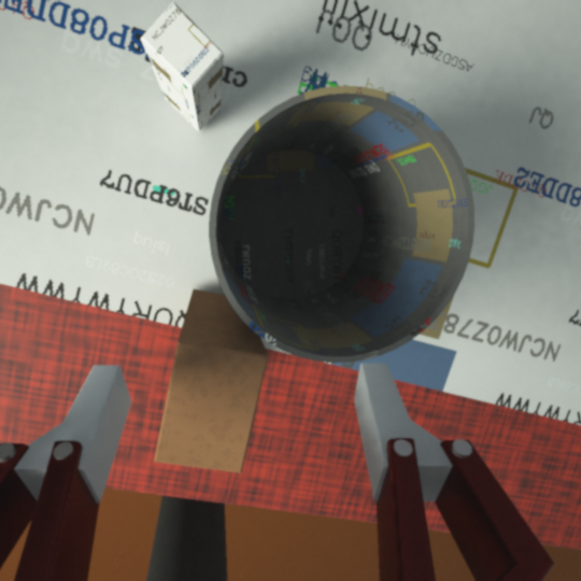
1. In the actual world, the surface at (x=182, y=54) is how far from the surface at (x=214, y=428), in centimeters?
14.7
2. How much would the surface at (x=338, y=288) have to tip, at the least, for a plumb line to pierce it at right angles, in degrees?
87
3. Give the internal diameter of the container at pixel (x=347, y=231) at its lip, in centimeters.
9.8
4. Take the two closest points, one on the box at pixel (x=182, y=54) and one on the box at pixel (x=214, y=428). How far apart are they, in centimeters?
9.6
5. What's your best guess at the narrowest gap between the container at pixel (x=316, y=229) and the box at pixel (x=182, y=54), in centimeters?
2.9
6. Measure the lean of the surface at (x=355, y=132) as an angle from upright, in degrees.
1
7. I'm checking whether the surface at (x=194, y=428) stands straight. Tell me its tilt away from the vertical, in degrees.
90
